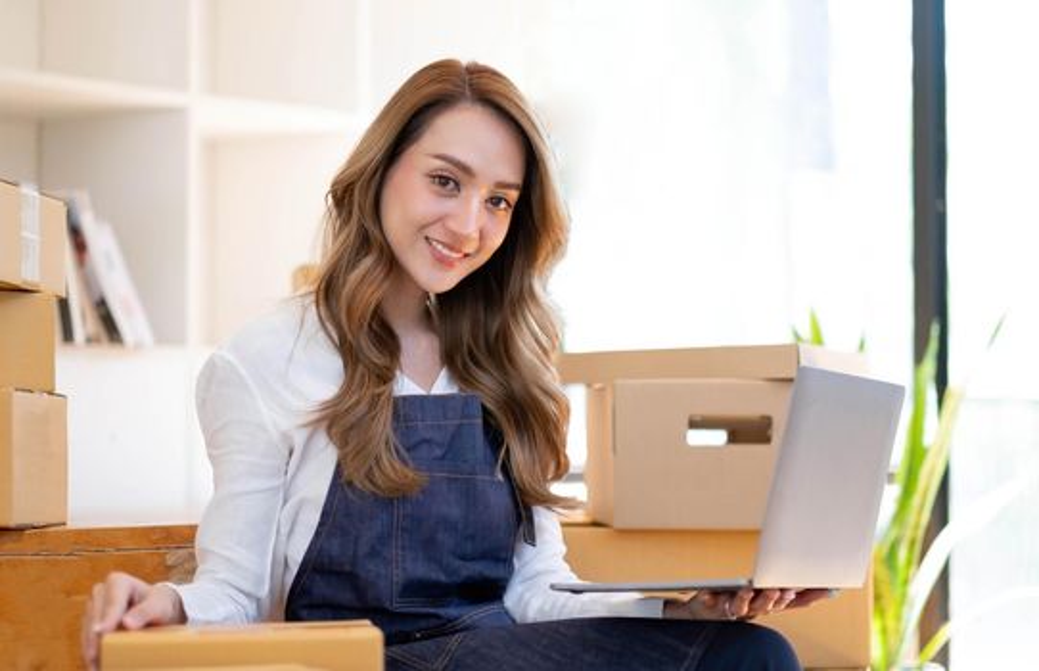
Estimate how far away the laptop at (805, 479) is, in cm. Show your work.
Endpoints: (554, 584), (866, 579)
Actual size ≈ 32.2 cm
Size in the image = sqrt((866 - 554)^2 + (584 - 579)^2) = 312 px
Focal length ≈ 2420 px
Depth = focal length * actual size / size in the image = 2420 * 32.2 / 312 = 249.8 cm
